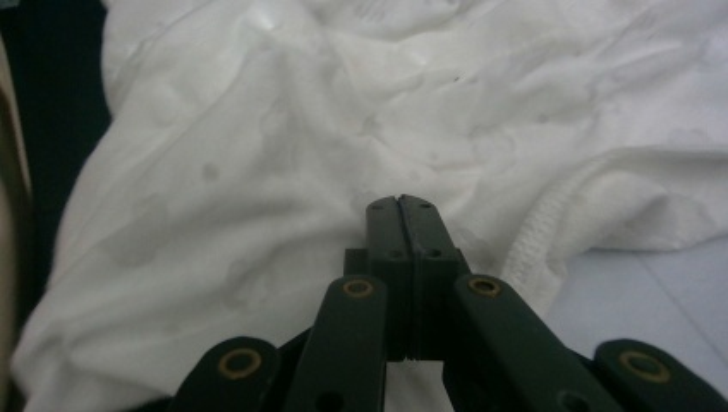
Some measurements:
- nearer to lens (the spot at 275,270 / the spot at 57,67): The spot at 275,270.
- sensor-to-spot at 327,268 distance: 0.13 m.
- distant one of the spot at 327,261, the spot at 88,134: The spot at 88,134.
